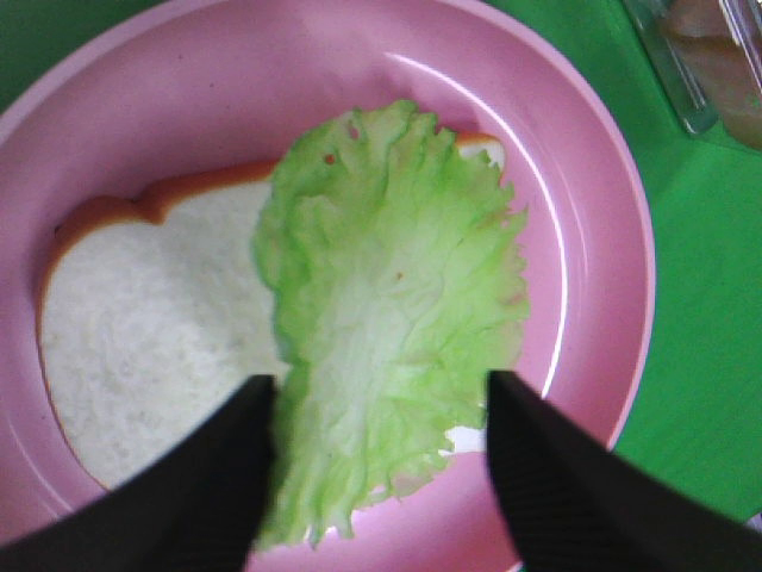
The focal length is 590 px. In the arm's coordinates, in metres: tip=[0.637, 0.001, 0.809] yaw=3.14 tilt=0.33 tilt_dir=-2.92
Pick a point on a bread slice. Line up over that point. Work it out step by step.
Bread slice: at (155, 316)
Going straight down, the gripper lands at: (308, 305)
Gap right in the picture ≈ -0.043 m
Gap up in the picture ≈ 0.008 m
Picture right, in the arm's axes = (cos(yaw), sin(yaw)) = (cos(3.14), sin(3.14)) = (-1.000, 0.002)
Picture up, in the arm's axes = (-sin(yaw), cos(yaw)) = (-0.002, -1.000)
Move = gap right × picture right + gap up × picture up = -0.043 × (-1.000, 0.002) + 0.008 × (-0.002, -1.000) = (0.043, -0.008) m
Target = tip + move = (0.637, 0.001) + (0.043, -0.008) = (0.680, -0.007) m
Length of the move = √(0.043² + (-0.008)²) = 0.044 m
Lined up before moving (within 0.02 m)? 0.044 ≥ 0.02, so no
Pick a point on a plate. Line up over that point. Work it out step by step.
Plate: at (194, 86)
Going straight down, the gripper lands at: (308, 305)
Gap right in the picture ≈ -0.029 m
Gap up in the picture ≈ 0.064 m
Picture right, in the arm's axes = (cos(yaw), sin(yaw)) = (cos(3.14), sin(3.14)) = (-1.000, 0.002)
Picture up, in the arm's axes = (-sin(yaw), cos(yaw)) = (-0.002, -1.000)
Move = gap right × picture right + gap up × picture up = -0.029 × (-1.000, 0.002) + 0.064 × (-0.002, -1.000) = (0.029, -0.064) m
Target = tip + move = (0.637, 0.001) + (0.029, -0.064) = (0.666, -0.063) m
Length of the move = √(0.029² + (-0.064)²) = 0.070 m
Lined up before moving (within 0.02 m)? 0.070 ≥ 0.02, so no
